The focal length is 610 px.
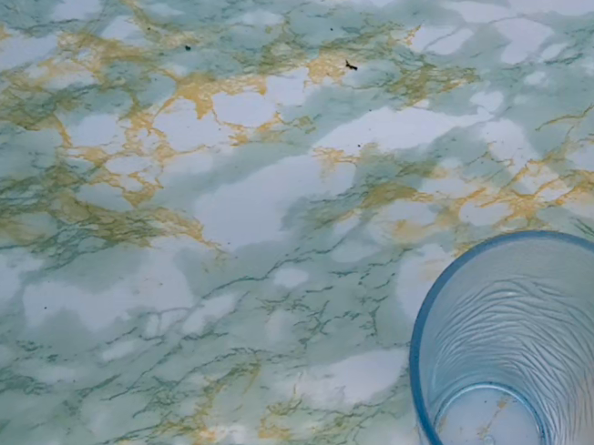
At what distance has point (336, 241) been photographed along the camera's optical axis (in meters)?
0.35

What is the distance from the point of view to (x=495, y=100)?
380 millimetres

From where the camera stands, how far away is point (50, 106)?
1.373ft

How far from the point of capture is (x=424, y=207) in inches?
13.92

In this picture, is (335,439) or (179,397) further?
(179,397)

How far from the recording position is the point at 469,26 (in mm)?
409

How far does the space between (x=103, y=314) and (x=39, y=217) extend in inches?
2.75

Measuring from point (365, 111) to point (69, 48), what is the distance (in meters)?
0.19

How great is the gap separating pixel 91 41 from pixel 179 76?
0.206ft

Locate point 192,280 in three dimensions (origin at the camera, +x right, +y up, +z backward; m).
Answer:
(-0.051, -0.030, -0.354)

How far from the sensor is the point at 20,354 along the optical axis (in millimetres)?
349

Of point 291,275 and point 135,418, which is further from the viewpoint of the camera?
point 291,275

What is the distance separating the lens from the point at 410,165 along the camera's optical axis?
36.7 centimetres

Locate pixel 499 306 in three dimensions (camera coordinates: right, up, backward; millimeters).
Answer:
(79, -30, -224)

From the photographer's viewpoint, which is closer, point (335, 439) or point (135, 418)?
point (335, 439)

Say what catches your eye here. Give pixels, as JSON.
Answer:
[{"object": "blue glass", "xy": [547, 371]}]

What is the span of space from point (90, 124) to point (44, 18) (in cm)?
8.8

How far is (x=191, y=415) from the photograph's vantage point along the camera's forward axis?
1.050 ft
